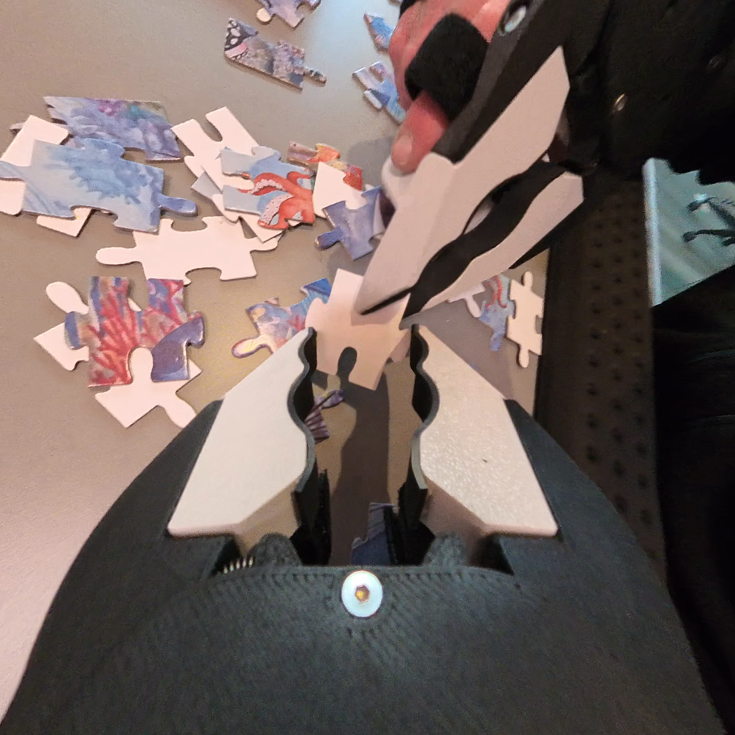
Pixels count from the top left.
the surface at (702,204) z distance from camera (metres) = 2.471
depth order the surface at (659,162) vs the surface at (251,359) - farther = surface at (659,162)
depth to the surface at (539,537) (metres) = 0.061
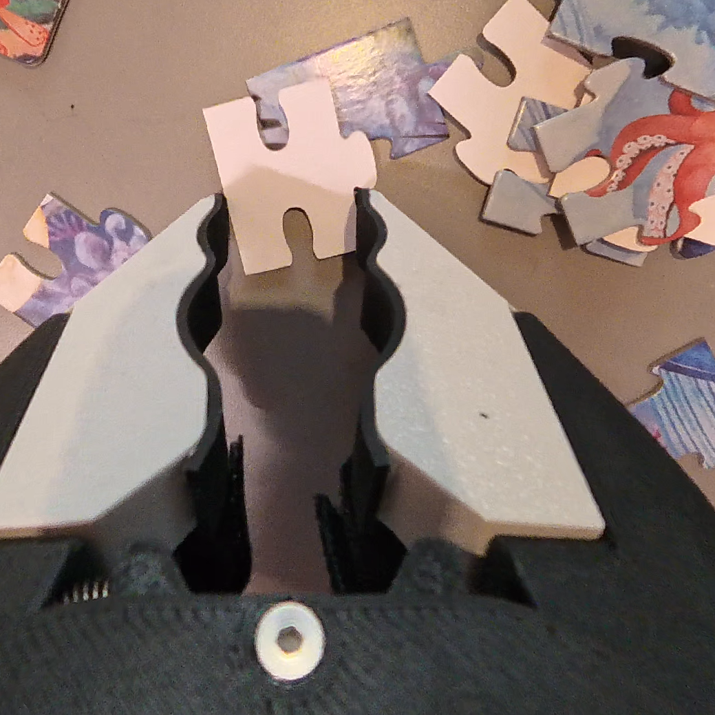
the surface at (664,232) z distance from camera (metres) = 0.154
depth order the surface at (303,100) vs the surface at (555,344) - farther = surface at (303,100)
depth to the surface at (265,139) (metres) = 0.141
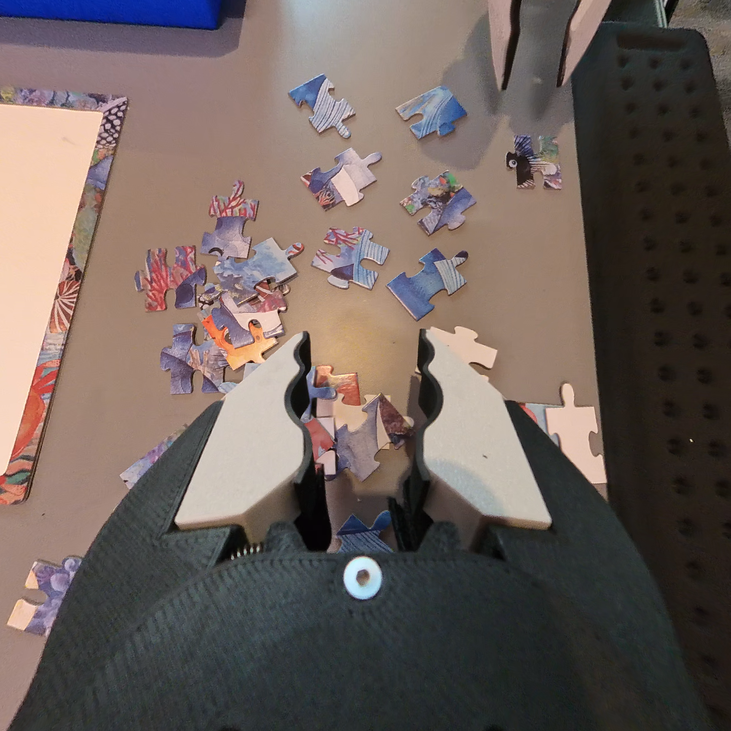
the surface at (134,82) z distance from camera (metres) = 0.245
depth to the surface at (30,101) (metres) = 0.239
